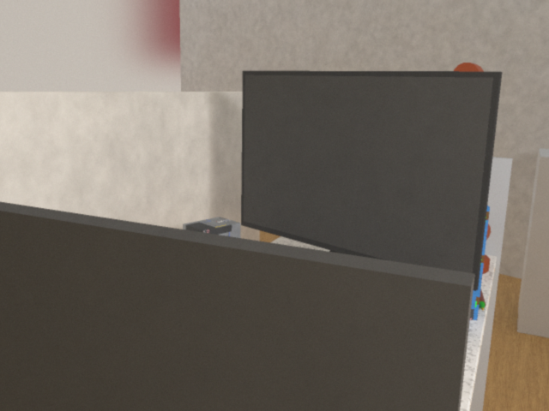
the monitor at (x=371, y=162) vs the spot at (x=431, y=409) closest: the spot at (x=431, y=409)
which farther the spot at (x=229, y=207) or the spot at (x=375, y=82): the spot at (x=229, y=207)
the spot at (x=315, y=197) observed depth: 105.3 cm
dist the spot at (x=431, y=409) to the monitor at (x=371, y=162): 70.6 cm
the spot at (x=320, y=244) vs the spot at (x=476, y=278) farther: the spot at (x=320, y=244)
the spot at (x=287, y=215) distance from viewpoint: 111.1 cm
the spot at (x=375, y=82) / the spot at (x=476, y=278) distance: 36.5 cm
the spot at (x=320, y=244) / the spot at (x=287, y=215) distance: 9.8 cm
